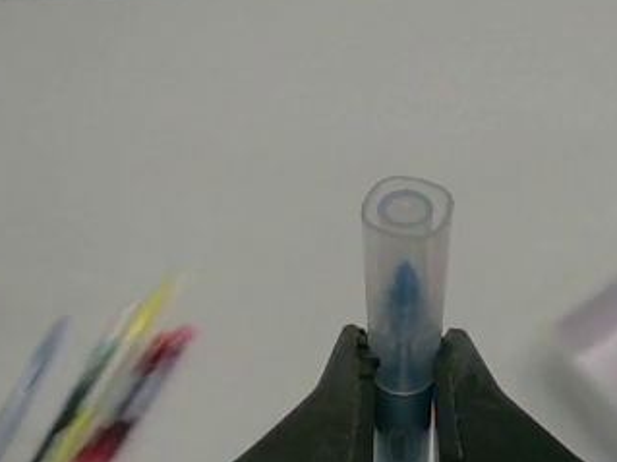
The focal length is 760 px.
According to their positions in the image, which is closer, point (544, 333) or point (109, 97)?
point (544, 333)

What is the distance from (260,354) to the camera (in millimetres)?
446

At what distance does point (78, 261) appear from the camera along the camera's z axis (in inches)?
20.59

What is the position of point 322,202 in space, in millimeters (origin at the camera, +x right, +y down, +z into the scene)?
(10, -18, 482)

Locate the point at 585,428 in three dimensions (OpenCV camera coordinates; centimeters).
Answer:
(13.7, 9.9, 36.4)

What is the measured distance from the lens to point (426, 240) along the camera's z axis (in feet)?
0.34

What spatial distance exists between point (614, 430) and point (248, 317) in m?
0.22

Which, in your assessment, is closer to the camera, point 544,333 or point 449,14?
point 544,333

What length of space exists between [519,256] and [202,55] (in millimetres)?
292

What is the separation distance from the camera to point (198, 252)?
1.625 feet

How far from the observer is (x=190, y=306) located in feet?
1.57

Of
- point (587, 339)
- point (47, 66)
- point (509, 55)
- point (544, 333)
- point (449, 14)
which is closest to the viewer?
point (587, 339)

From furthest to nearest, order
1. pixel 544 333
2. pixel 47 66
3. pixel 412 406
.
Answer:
pixel 47 66
pixel 544 333
pixel 412 406

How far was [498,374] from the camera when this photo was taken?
0.39m

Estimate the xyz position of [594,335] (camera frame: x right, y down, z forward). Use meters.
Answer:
(0.142, 0.052, 0.362)

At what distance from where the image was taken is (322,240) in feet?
1.54

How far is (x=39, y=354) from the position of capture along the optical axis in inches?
19.58

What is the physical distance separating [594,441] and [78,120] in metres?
0.43

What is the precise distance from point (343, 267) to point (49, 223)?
0.22m

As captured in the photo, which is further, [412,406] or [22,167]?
[22,167]

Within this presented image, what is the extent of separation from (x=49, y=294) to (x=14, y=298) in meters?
0.03

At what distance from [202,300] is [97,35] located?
269 mm

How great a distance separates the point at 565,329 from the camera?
33.5 centimetres
